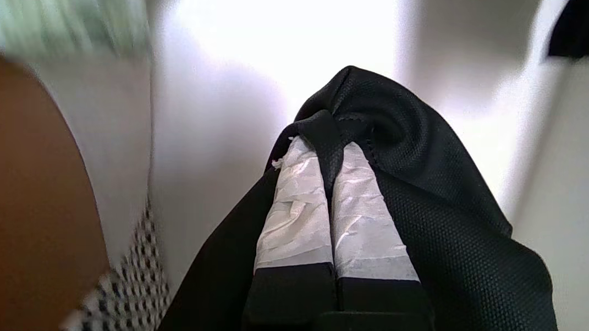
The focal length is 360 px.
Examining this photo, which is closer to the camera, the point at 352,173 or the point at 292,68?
the point at 352,173

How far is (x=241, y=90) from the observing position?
0.516 metres

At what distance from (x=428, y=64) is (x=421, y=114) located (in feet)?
1.525

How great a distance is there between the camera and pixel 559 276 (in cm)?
61.4

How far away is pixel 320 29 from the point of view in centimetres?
50.3

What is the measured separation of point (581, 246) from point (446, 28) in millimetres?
401

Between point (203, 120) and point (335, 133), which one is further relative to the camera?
point (203, 120)

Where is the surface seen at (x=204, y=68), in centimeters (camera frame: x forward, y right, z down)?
(49.6, -12.5, -13.5)

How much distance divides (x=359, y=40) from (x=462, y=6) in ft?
0.510

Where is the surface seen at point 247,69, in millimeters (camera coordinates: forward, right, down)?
(507, -67, -136)

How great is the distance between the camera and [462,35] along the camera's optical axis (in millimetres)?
535

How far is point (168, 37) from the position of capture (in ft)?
1.546

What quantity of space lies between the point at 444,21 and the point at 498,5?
0.080 metres

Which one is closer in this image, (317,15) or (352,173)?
(352,173)

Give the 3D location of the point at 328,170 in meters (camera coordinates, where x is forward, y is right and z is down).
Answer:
(0.113, 0.010, 0.001)

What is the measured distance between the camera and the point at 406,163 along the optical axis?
0.131m

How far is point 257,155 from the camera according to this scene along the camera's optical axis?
1.805ft

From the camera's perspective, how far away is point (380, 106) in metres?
0.130

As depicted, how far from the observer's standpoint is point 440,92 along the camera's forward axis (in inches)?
22.32

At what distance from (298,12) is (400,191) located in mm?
428

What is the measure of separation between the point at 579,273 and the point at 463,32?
0.421 m
